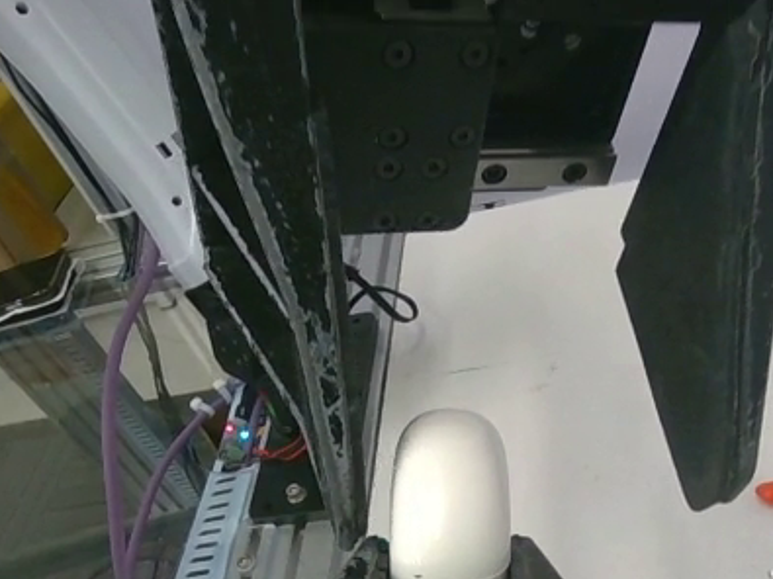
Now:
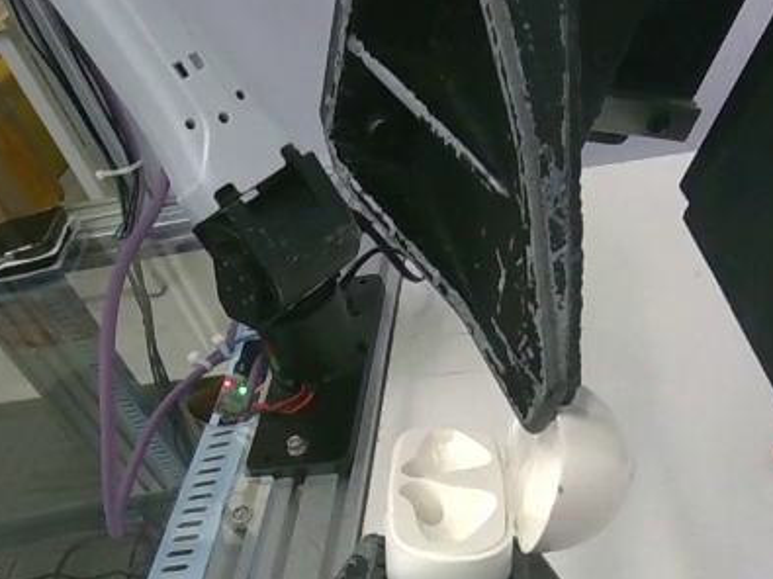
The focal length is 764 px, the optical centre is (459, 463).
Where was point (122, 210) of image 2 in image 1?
[123, 250]
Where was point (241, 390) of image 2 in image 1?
[243, 434]
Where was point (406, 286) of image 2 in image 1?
[397, 327]
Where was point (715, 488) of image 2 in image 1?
[697, 527]
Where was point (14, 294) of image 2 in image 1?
[26, 338]
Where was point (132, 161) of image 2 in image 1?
[129, 205]
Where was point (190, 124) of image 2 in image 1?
[176, 200]
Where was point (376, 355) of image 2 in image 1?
[371, 395]
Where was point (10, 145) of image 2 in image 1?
[13, 193]
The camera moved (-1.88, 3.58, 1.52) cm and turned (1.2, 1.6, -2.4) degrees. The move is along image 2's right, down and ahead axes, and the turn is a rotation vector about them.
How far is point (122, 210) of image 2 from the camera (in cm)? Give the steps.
Match in image 1: (123, 250)
Lens distortion: small
With the camera's turn undone = (123, 250) rotated by (-1.2, -1.6, 2.4) degrees = (108, 250)
Shift in y = 250 - 210 = 40 px
Pixels from centre = 250 - 463 = -213 px
Depth = (focal length * move down - pixels from centre * move ahead) / shift = (764 * 3.58 - (-213) * 1.52) / 40 = (2735.12 - (-323.76)) / 40 = 3058.88 / 40 = 76.5 cm
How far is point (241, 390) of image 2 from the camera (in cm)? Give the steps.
Match in image 1: (243, 434)
Lens distortion: small
With the camera's turn undone = (243, 434) rotated by (-1.2, -1.6, 2.4) degrees = (221, 440)
Shift in y = 440 - 390 = 50 px
Pixels from centre = 440 - 463 = -23 px
Depth = (focal length * move down - pixels from centre * move ahead) / shift = (764 * 3.58 - (-23) * 1.52) / 50 = (2735.12 - (-34.96)) / 50 = 2770.08 / 50 = 55.4 cm
